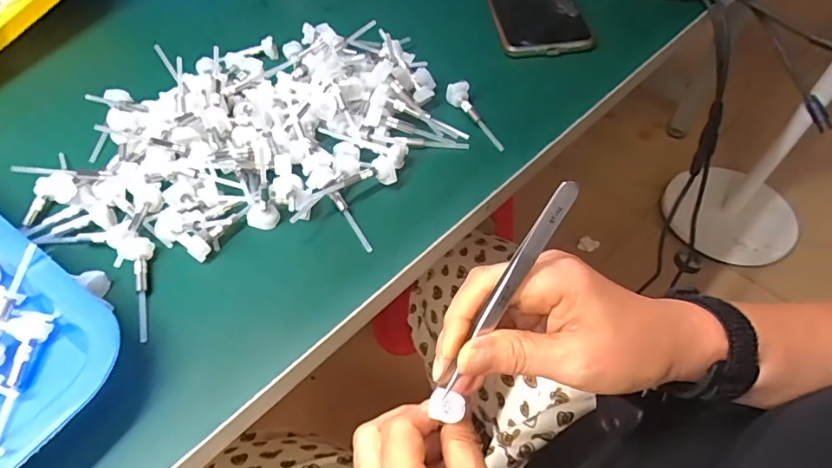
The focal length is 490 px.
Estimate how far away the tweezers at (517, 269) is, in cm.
23.4
